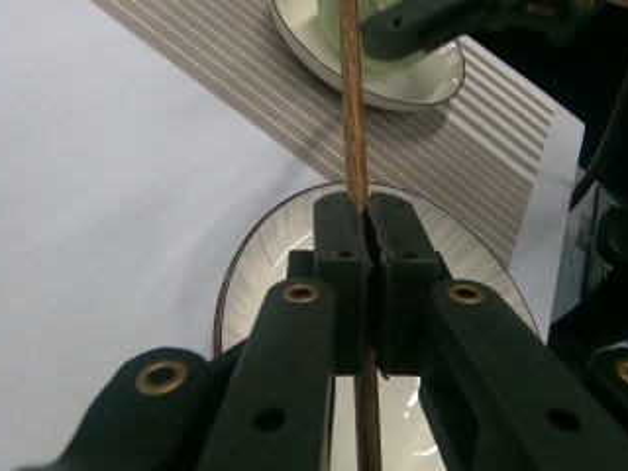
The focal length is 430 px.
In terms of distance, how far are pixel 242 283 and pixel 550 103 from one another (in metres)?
0.441

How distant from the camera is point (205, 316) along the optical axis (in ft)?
0.707

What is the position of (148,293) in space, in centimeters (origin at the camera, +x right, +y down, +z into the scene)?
(-8.1, 2.8, 21.1)

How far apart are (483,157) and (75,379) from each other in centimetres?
33.9

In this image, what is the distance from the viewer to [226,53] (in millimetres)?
312

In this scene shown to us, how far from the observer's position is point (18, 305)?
189mm

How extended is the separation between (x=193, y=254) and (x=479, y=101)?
0.326 meters

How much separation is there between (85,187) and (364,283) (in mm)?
193

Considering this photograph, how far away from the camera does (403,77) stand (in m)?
0.364

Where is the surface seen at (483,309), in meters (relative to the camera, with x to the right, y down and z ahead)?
(0.029, 0.013, 0.072)

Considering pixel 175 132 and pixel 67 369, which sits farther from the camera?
pixel 175 132

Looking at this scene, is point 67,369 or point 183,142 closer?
point 67,369

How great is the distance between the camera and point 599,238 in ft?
1.466

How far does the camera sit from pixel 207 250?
23.3cm

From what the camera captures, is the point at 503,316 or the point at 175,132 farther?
the point at 175,132

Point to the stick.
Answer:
(354, 118)

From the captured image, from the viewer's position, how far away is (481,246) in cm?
25.7

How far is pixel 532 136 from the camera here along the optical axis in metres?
0.419
